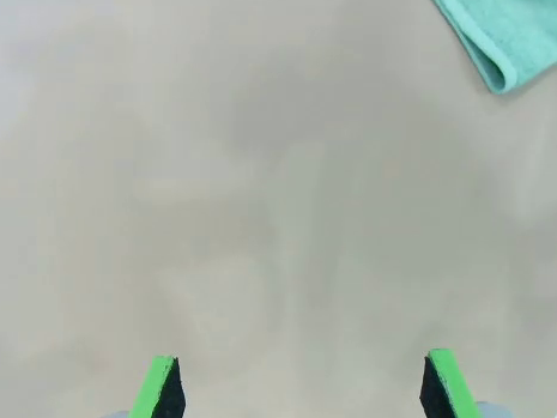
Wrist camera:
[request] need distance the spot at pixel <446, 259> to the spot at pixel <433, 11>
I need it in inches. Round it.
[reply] 8
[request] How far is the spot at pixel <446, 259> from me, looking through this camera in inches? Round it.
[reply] 12
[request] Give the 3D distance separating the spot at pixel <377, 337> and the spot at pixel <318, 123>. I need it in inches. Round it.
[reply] 6
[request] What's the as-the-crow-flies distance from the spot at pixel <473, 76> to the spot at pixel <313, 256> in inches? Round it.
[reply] 8
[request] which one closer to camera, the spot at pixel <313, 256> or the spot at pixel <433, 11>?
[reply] spot at pixel <313, 256>
